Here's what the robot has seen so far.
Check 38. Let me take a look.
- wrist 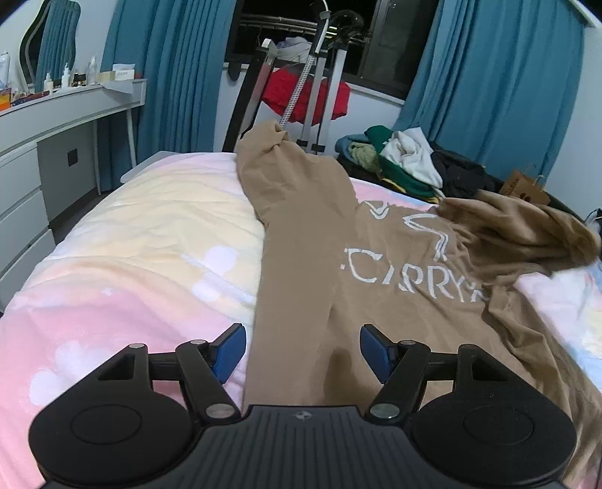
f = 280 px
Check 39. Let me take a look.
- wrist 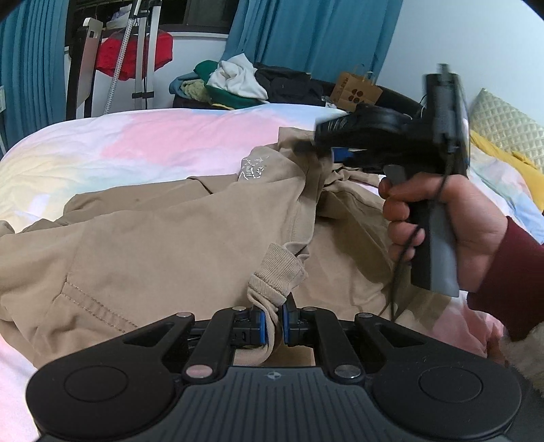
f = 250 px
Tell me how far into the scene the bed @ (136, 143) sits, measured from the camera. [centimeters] 30.6cm
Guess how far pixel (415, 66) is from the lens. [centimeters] 137.7cm
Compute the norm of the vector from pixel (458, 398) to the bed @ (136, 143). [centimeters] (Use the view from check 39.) 39.8cm
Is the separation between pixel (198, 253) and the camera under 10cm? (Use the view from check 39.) No
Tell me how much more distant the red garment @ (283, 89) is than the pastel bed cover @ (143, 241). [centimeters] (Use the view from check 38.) 78.8cm
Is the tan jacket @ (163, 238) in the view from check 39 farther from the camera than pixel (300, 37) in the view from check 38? No
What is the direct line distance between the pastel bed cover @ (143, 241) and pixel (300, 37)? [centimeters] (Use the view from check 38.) 208.8cm
